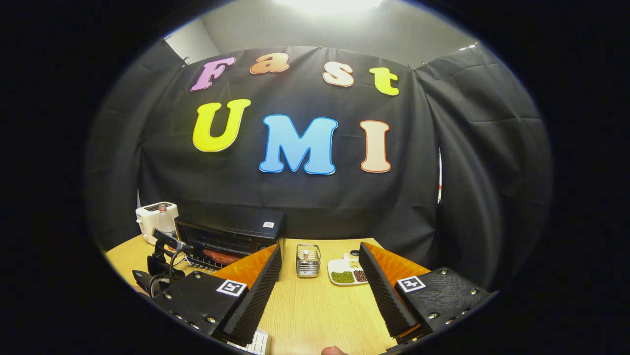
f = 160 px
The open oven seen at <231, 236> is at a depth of 33.9 centimeters.
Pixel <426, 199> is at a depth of 71.4 centimeters.
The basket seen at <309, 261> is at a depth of 41.8 centimeters.
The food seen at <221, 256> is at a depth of 34.4 centimeters.
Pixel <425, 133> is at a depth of 72.6 centimeters.
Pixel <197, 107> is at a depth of 61.1 centimeters.
